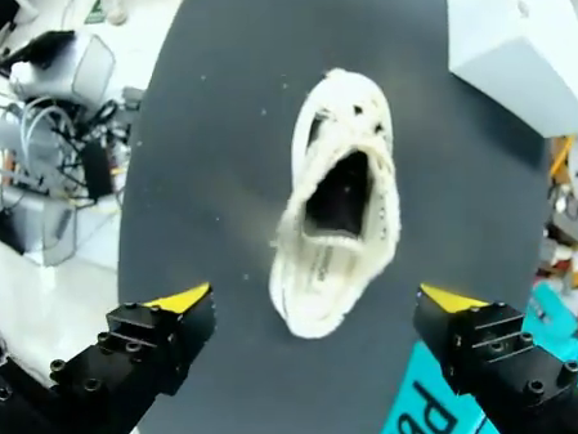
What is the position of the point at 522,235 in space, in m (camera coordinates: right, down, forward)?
(0.399, 0.041, 0.345)

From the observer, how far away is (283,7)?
0.844 ft

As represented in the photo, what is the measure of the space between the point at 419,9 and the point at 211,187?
1.250 feet

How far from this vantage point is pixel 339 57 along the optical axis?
0.273m

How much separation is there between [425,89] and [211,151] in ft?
0.897

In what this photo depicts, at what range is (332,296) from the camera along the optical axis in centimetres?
26.6

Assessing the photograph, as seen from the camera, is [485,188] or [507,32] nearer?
[507,32]

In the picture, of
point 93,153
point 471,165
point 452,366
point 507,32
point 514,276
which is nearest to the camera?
point 452,366

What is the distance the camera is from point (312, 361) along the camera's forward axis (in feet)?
0.984

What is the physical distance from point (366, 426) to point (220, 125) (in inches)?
18.52

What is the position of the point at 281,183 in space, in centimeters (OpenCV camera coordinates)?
(-0.8, -3.4, 27.7)

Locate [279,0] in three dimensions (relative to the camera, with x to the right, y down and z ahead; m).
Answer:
(-0.019, -0.260, 0.256)

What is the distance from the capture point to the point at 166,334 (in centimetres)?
7.5

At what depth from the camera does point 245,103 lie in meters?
0.264

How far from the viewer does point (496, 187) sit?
32.5cm

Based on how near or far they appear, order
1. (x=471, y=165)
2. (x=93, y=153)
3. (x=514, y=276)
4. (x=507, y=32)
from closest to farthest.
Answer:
(x=507, y=32), (x=471, y=165), (x=514, y=276), (x=93, y=153)

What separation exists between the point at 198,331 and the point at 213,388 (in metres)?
0.262

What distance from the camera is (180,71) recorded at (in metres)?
0.250

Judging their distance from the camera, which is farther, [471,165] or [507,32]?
[471,165]

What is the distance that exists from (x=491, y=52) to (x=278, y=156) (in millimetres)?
293

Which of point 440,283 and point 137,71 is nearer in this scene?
point 440,283

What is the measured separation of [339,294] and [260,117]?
0.195 m

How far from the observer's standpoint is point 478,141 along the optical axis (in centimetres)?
31.3
